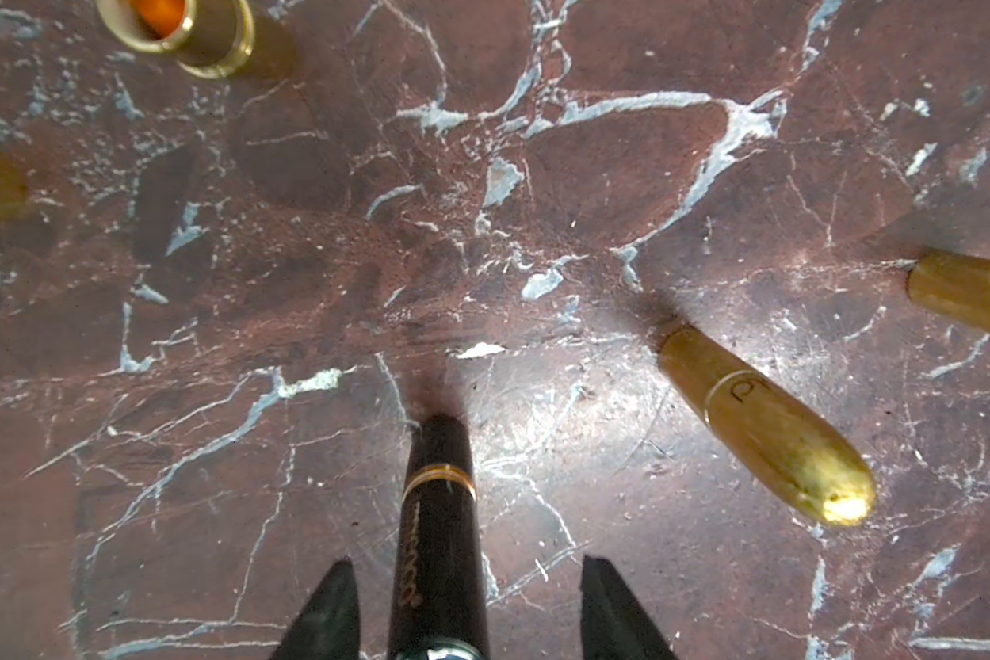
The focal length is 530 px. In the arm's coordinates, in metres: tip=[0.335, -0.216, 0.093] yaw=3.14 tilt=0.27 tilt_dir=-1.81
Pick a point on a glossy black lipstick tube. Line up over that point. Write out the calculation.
Glossy black lipstick tube: pixel (436, 643)
Going straight down, the gripper lands at: (454, 395)
Error right in the image ≈ -0.006 m
Error up in the image ≈ -0.010 m
Image right, in the arm's axes = (cos(yaw), sin(yaw)) = (cos(3.14), sin(3.14)) = (-1.000, 0.002)
Image up, in the arm's axes = (-sin(yaw), cos(yaw)) = (-0.002, -1.000)
Move = error right × image right + error up × image up = -0.006 × (-1.000, 0.002) + (-0.010) × (-0.002, -1.000) = (0.006, 0.010) m
Goal = tip + move = (0.335, -0.216) + (0.006, 0.010) = (0.341, -0.206) m
Distance to move = √(0.006² + 0.010²) = 0.012 m
Lined up before moving (within 0.02 m)? 0.012 < 0.02, so yes
